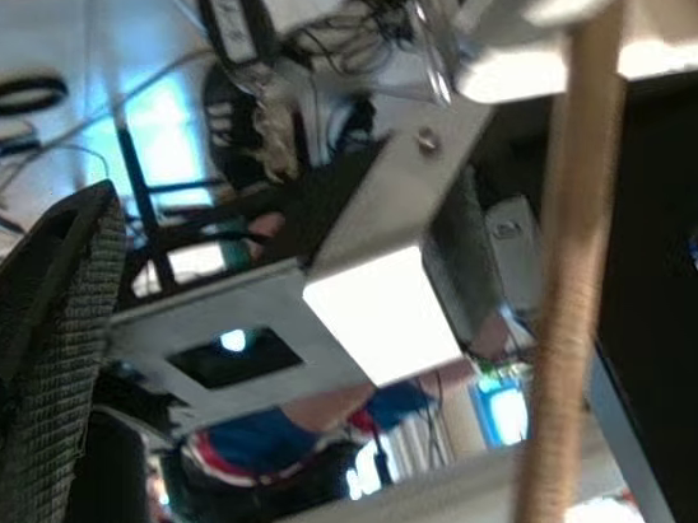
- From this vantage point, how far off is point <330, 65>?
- approximately 1.504 meters
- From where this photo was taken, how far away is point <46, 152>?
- approximately 1.564 meters
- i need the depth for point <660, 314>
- approximately 0.287 meters
